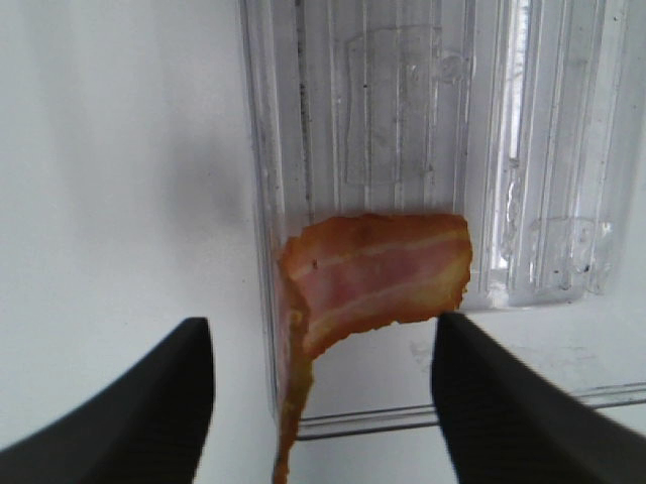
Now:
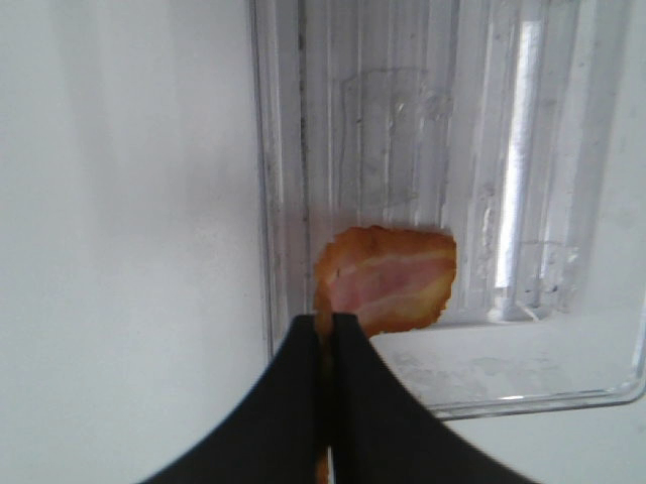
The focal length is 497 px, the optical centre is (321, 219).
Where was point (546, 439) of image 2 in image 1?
hidden
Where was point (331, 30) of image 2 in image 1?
out of view
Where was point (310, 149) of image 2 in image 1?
[312, 119]
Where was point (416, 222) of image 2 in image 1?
[431, 198]
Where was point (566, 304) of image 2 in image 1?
[599, 284]
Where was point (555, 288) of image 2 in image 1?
[587, 268]
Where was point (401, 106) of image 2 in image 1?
[412, 68]
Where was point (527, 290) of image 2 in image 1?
[555, 271]
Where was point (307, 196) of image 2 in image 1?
[310, 171]
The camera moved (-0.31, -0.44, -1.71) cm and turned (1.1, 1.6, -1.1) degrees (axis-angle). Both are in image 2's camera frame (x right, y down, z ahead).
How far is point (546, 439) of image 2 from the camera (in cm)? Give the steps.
In image 1: hidden, so can't triangulate
Depth ≈ 24.1 cm
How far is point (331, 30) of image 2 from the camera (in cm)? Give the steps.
In image 1: out of view, so can't triangulate
Depth ≈ 17.6 cm
